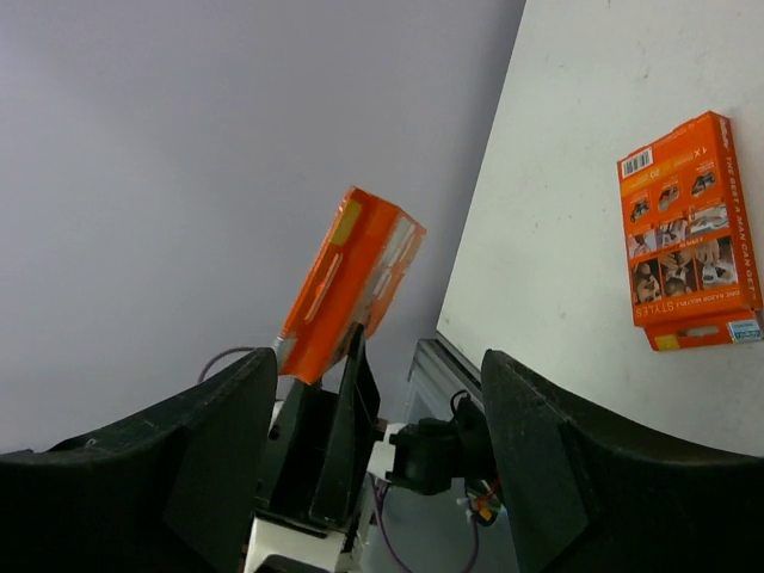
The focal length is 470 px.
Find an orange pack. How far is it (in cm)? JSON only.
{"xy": [696, 293], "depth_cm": 38.9}
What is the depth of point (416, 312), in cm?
88.4
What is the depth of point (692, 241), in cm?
39.6
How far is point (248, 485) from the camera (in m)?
0.11
